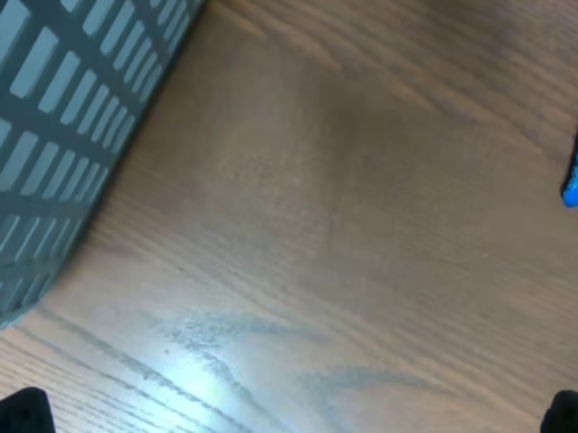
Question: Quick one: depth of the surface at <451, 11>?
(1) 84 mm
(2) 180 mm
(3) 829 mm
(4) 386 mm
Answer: 4

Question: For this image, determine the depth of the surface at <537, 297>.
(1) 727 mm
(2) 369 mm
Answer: 2

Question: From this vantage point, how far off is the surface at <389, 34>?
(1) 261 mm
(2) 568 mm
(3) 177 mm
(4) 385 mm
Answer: 4

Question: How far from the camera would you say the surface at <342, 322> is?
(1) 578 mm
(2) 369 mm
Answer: 2

